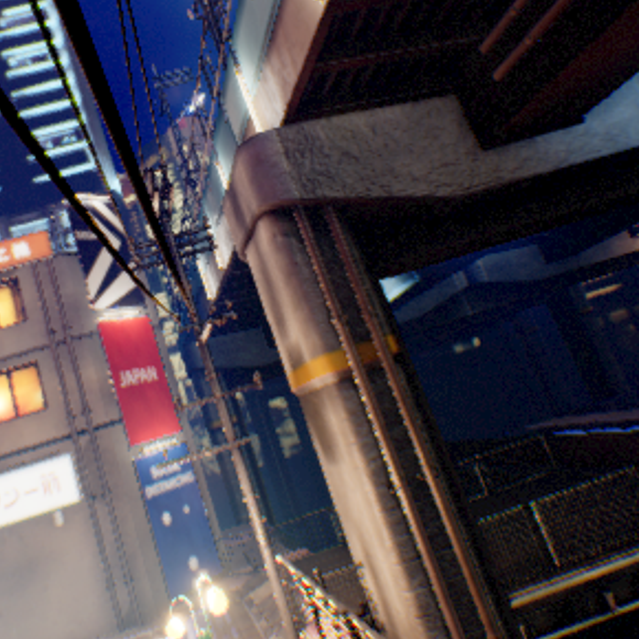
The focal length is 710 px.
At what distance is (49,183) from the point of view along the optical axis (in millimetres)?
51250

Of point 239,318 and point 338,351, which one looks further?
point 239,318

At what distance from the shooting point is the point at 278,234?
13163 mm

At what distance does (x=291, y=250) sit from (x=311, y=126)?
7.72 ft

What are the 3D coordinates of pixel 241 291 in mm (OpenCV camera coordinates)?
(-3225, -1188, 28297)

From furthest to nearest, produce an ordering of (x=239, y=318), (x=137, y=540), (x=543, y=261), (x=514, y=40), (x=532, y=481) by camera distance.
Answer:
(x=543, y=261) > (x=239, y=318) > (x=532, y=481) > (x=137, y=540) > (x=514, y=40)

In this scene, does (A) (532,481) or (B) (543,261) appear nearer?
(A) (532,481)

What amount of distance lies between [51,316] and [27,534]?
22.2 ft

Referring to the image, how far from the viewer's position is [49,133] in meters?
51.9

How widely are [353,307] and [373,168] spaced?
2574mm

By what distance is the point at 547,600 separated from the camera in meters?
15.5

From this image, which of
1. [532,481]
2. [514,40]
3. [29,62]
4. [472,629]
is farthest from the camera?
[29,62]

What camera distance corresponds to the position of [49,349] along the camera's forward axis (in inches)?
896

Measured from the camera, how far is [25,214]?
50430mm

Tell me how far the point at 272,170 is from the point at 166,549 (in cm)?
1500

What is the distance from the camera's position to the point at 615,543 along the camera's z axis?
1574 cm

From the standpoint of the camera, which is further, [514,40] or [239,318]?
[239,318]

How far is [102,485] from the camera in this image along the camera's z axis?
22169 millimetres

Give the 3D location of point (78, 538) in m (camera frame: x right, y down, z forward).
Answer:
(-7.54, 6.67, 22.07)

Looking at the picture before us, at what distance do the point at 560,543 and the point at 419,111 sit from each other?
9.72 m

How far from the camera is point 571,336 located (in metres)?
61.3

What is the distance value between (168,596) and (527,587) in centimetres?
1188

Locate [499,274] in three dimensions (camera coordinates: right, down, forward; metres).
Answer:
(9.68, -2.88, 42.43)
